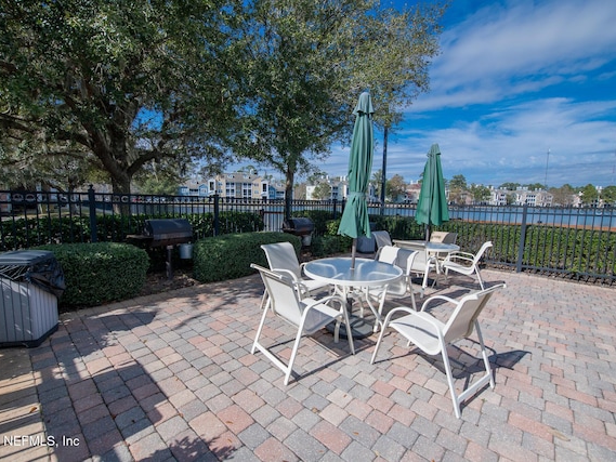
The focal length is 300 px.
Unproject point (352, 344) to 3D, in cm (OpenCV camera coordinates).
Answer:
(45, 115, 299)

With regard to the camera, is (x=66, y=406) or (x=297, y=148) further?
(x=297, y=148)

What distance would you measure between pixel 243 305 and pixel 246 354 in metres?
1.39

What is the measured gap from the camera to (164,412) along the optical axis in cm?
215

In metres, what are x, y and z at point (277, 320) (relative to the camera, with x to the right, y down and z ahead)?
(-0.39, 1.16, 3.80)

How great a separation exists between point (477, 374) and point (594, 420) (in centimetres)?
79

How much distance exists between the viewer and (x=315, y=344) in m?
3.25

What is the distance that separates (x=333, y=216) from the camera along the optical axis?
1002cm

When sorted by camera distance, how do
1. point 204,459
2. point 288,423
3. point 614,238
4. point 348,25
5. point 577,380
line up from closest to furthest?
point 204,459
point 288,423
point 577,380
point 614,238
point 348,25

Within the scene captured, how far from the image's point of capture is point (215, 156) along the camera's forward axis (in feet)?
35.7

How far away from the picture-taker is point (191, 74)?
6.08m

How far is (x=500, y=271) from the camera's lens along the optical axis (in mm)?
7195

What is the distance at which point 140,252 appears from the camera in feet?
14.5

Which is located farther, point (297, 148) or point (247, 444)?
point (297, 148)

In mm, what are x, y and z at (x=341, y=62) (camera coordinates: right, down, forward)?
(836, -4221, 7396)

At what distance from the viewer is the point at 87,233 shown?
17.3ft

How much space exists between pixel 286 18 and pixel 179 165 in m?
8.11

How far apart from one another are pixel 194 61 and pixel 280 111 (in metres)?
1.98

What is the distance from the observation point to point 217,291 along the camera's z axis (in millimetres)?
4944

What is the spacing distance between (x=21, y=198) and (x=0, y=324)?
2204mm

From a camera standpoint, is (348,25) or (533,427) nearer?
(533,427)

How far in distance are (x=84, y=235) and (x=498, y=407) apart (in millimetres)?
6368

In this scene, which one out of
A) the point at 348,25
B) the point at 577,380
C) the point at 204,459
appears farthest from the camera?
the point at 348,25
